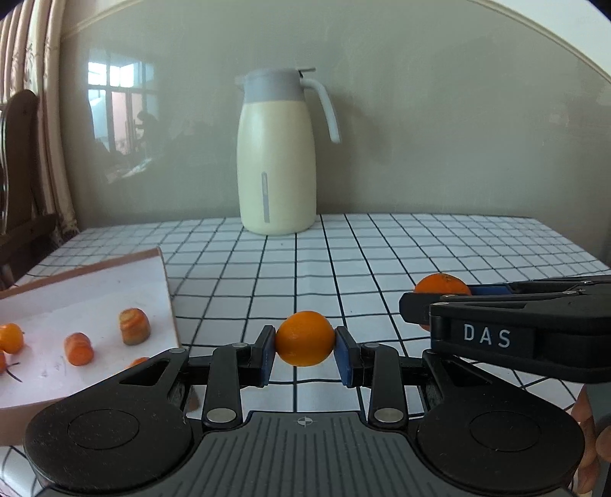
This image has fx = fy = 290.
> What depth does the camera see the tall cream jug located at (276,152) at? Give it in metres. Just the number.
0.399
> Calculate the distance from the spot at (257,228) to the tall cream jug located at (276,152). Give it in metres. Just the number.
0.124
> The spot at (150,278) — depth? Give it in metres. Just the number.
0.313
> closest to cam between the spot at (227,127) and the spot at (211,471)?
spot at (211,471)
